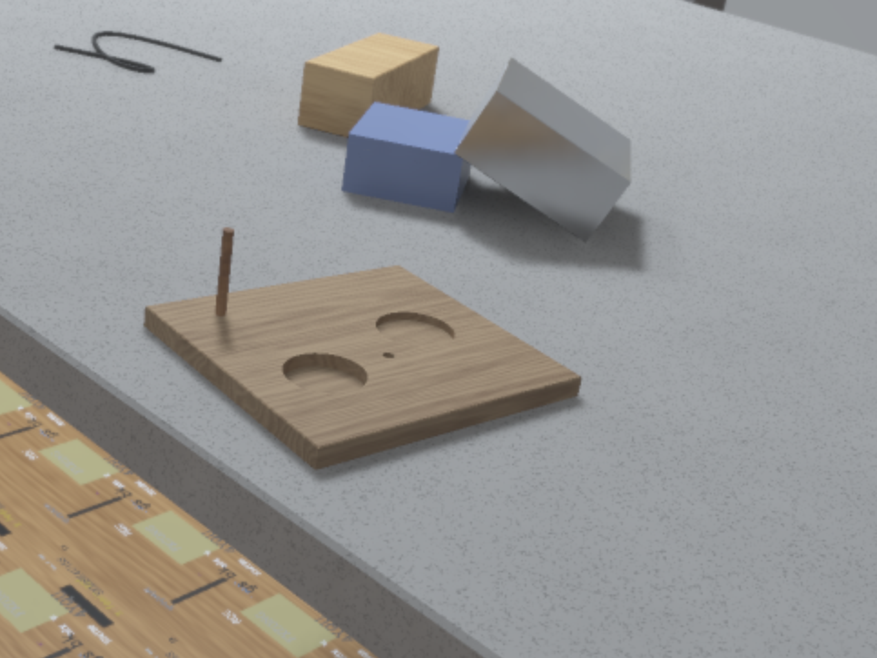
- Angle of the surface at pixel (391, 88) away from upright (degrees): 0
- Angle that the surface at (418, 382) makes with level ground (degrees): 0
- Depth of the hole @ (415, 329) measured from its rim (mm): 4
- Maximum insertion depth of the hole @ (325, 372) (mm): 6
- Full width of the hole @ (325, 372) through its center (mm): 33
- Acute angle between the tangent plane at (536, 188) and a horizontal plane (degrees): 90
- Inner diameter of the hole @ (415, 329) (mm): 34
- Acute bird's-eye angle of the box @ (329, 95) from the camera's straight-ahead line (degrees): 14
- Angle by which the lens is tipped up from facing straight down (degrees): 66
